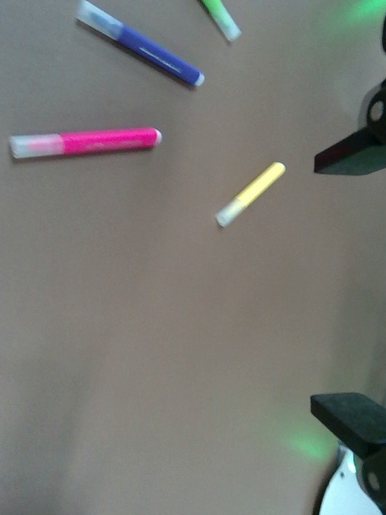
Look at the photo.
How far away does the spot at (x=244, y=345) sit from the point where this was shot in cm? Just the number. 43.9
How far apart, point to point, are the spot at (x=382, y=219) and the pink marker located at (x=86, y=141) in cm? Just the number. 59.3
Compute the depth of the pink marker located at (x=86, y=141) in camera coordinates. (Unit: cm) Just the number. 30.2
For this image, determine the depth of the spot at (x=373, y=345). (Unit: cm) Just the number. 66.4
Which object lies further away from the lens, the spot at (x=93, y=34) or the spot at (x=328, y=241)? spot at (x=328, y=241)
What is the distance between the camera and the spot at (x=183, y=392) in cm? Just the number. 37.7
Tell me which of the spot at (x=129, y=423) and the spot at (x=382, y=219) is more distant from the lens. spot at (x=382, y=219)
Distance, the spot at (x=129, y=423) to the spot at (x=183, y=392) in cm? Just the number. 6.5
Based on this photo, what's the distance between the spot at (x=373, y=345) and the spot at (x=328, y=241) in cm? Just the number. 24.1
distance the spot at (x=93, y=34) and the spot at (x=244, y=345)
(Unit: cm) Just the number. 35.1
